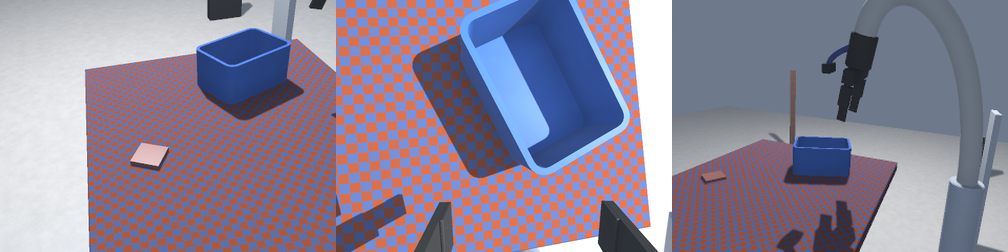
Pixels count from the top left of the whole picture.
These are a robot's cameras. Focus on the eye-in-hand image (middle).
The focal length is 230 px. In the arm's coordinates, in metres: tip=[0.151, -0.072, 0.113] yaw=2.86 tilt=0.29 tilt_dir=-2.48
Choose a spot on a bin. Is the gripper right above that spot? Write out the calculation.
Bin: pixel (542, 81)
Where the gripper would land: (487, 165)
Error right in the picture ~ 0.073 m
Error up in the picture ~ 0.110 m
Picture right, in the arm's axes = (cos(yaw), sin(yaw)) = (cos(2.86), sin(2.86)) = (-0.961, 0.278)
Picture up, in the arm's axes = (-sin(yaw), cos(yaw)) = (-0.278, -0.961)
Move = error right * picture right + error up * picture up = 0.073 * (-0.961, 0.278) + 0.110 * (-0.278, -0.961) = (-0.101, -0.085) m
Target = tip + move = (0.151, -0.072) + (-0.101, -0.085) = (0.050, -0.157) m
Distance to move = sqrt((-0.101)**2 + (-0.085)**2) = 0.132 m
Lined up (within 0.02 m)? 0.132 >= 0.02, so no
